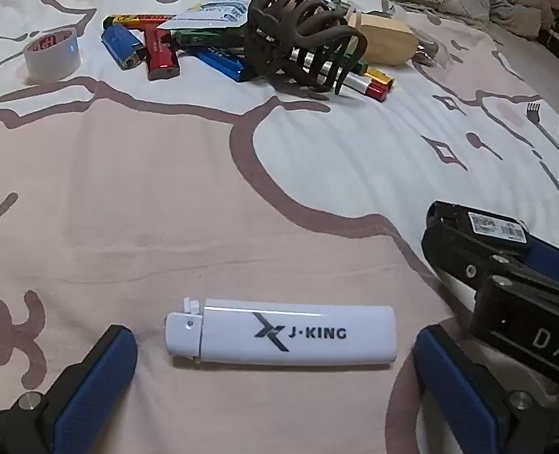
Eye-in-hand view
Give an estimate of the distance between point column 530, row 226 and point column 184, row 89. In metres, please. Estimated: 0.243 m.
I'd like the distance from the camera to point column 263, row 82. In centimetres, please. 21.2 cm, roughly.
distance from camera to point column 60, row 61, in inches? Roughly 7.1 in.
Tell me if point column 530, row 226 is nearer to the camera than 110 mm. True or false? false
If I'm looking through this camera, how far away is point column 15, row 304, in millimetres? Approximately 94 mm.
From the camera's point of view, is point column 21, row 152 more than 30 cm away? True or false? false
